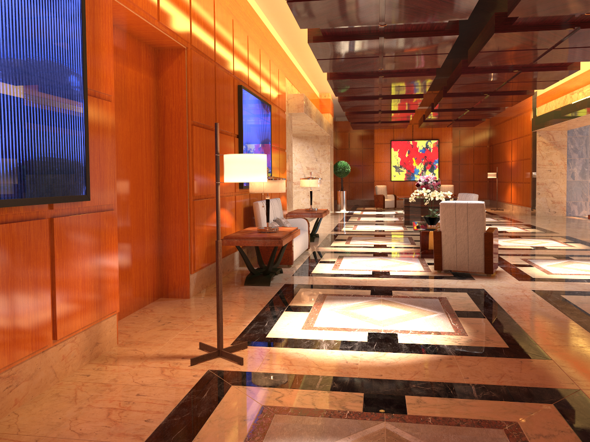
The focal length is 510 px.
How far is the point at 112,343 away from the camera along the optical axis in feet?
12.6

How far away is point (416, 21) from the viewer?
659 centimetres

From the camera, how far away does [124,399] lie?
2.94 metres

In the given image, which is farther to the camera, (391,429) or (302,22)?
(302,22)

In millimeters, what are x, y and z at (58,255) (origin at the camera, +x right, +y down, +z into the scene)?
(-1450, 335, 3129)

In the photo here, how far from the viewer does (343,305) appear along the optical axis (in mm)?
5083

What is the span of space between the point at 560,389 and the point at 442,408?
0.80 metres

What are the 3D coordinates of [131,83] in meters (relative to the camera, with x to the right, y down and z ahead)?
(-1.55, -1.11, 4.83)

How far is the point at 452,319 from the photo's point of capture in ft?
14.9

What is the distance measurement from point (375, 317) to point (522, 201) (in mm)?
15044

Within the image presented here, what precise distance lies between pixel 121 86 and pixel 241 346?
2583 millimetres

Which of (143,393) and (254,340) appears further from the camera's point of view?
(254,340)

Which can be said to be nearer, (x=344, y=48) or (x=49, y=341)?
(x=49, y=341)

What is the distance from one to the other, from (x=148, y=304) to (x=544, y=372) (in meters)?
3.64

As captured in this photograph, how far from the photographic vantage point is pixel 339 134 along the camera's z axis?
24.2 m

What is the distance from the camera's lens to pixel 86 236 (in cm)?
343

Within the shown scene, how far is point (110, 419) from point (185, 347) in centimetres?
115

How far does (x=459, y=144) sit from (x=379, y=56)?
16.0 meters

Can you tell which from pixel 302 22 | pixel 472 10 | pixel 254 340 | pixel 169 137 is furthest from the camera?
pixel 302 22

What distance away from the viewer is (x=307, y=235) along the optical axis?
865 cm

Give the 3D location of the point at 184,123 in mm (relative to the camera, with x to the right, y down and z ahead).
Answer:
(-1162, -809, 5351)

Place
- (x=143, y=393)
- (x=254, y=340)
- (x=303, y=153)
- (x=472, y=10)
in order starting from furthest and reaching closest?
(x=303, y=153) → (x=472, y=10) → (x=254, y=340) → (x=143, y=393)

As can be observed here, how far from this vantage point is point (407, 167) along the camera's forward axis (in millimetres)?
21582
